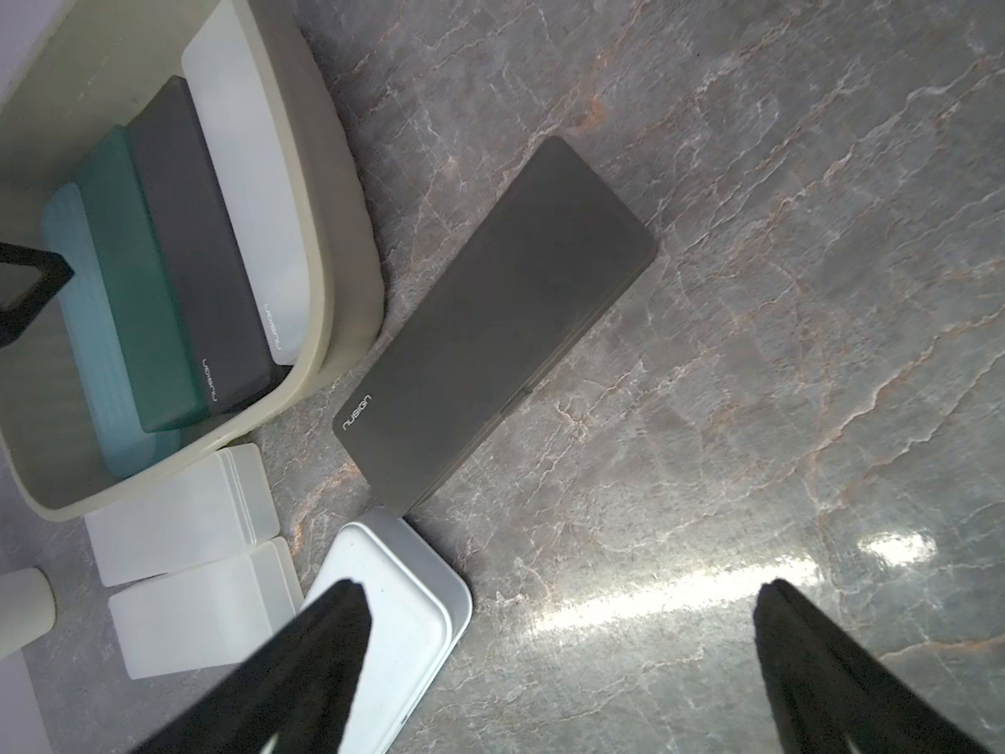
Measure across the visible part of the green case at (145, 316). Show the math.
Actual size ≈ 19.1 cm
Edge pixels: (99, 142), (176, 428)
Size in pixels = √((176 - 99)² + (428 - 142)²) = 296 px
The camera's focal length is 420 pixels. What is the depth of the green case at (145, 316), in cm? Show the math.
Depth = focal length × actual size / size in pixels = 420 × 19.1 / 296 = 27.1 cm
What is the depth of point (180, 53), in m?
0.266
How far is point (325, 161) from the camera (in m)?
0.212
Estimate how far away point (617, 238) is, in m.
0.181
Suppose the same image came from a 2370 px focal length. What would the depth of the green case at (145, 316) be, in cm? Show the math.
Depth = focal length × actual size / size in pixels = 2370 × 19.1 / 296 = 152.9 cm
